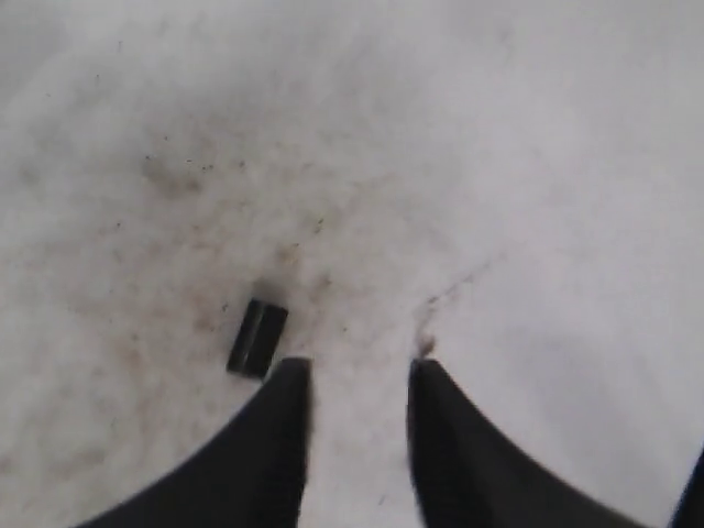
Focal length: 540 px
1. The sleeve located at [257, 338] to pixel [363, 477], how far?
3.5in
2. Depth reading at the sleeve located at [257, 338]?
9.7in
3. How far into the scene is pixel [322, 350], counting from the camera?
10.6in
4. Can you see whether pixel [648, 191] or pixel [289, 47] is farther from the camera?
pixel [648, 191]
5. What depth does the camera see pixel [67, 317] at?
9.3in
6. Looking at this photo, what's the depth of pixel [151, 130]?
10.3in
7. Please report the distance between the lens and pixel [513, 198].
12.6in
